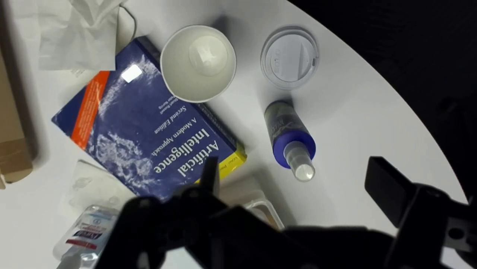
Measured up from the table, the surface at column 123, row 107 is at 45 mm.
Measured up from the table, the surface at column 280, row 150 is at 148 mm.
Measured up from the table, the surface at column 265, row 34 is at 0 mm.
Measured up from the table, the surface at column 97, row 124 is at 46 mm.
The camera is 424 mm above the table.
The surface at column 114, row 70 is 45 mm above the table.
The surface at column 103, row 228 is 56 mm above the table.
